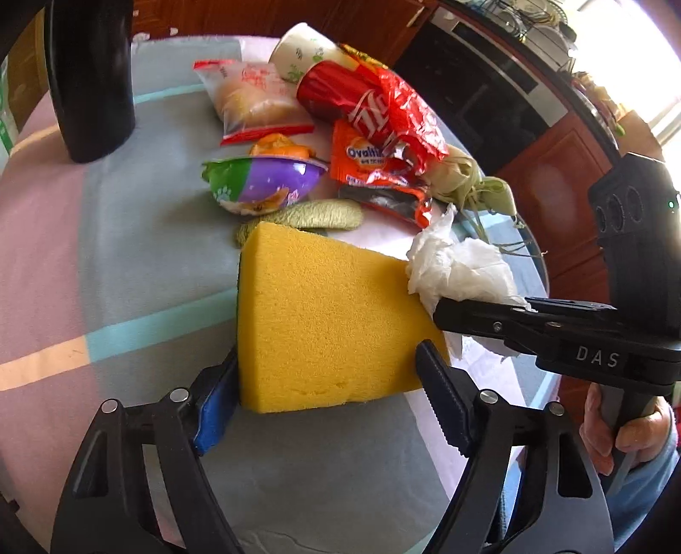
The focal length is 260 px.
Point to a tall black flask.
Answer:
(91,77)

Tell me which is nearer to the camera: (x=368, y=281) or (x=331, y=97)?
(x=368, y=281)

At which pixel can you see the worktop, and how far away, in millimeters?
[127,264], 116 millimeters

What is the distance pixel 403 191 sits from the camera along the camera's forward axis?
17.6 centimetres

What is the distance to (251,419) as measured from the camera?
114 millimetres

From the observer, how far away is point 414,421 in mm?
140

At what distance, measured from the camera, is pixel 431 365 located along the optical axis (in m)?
0.09

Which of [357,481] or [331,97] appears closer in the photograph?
[357,481]

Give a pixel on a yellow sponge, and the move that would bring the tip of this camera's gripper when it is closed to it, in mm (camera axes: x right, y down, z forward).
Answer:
(323, 324), offset (-3, -17, -33)

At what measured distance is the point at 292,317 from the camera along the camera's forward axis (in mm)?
92

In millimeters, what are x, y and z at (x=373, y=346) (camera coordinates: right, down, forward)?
(17, 29, 105)

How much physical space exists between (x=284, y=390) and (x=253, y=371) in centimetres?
1.3

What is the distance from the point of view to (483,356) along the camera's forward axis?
0.633 feet

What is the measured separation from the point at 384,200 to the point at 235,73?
0.536ft

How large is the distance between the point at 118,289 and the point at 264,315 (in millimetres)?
99

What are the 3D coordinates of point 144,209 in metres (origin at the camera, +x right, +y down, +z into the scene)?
(-0.119, -0.042, 0.131)

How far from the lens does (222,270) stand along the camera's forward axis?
0.14 metres

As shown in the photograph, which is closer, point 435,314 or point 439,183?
point 435,314

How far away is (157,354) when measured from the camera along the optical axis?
109 millimetres

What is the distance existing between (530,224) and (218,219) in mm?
809
